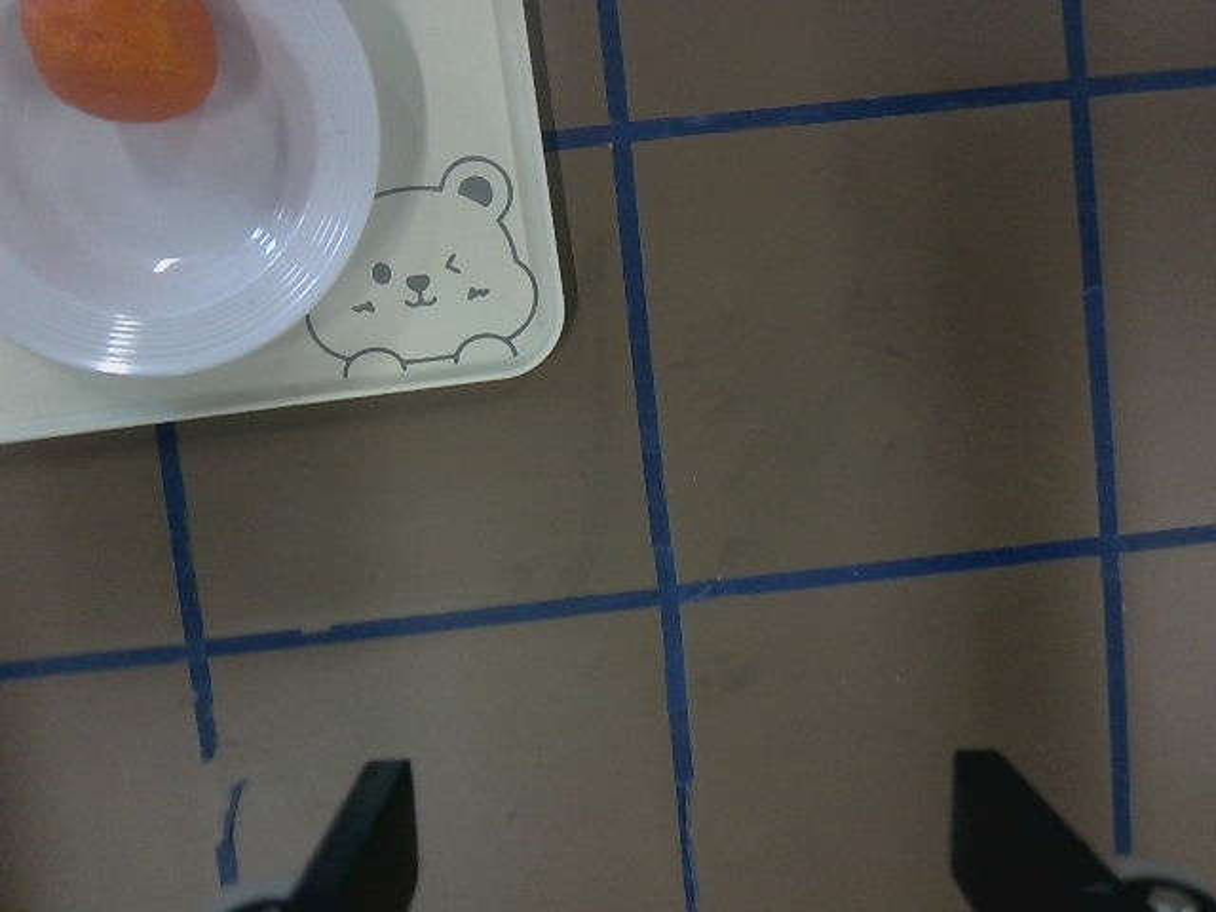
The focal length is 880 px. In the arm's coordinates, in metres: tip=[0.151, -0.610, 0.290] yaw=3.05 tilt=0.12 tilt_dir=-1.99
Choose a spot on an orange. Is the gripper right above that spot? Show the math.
Orange: at (137, 61)
Going straight down, the gripper lands at: (616, 566)
Error right in the picture: about -0.197 m
Error up in the picture: about 0.227 m
Picture right, in the arm's axes = (cos(yaw), sin(yaw)) = (cos(3.05), sin(3.05)) = (-0.996, 0.091)
Picture up, in the arm's axes = (-sin(yaw), cos(yaw)) = (-0.091, -0.996)
Move = error right * picture right + error up * picture up = -0.197 * (-0.996, 0.091) + 0.227 * (-0.091, -0.996) = (0.176, -0.244) m
Target = tip + move = (0.151, -0.610) + (0.176, -0.244) = (0.327, -0.854) m
Distance to move = sqrt(0.176^2 + (-0.244)^2) = 0.301 m
Lined up (within 0.02 m)? 0.301 >= 0.02, so no
